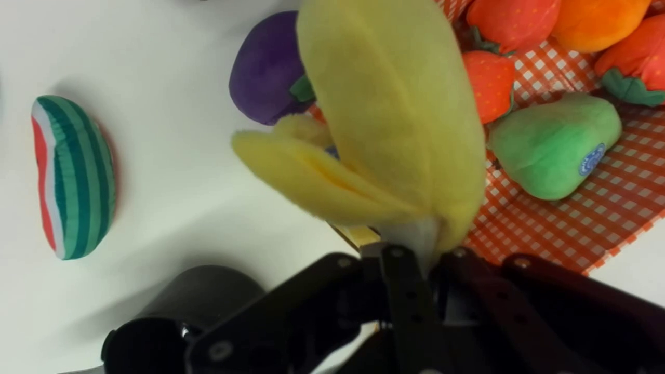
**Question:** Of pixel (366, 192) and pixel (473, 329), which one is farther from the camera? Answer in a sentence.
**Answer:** It would be pixel (366, 192).

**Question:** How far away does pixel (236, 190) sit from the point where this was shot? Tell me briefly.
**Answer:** Looks like 32.7 centimeters.

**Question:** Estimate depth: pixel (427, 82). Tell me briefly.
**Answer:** About 11.8 centimeters from the camera.

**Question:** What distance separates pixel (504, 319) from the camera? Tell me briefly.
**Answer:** Looks like 8.9 centimeters.

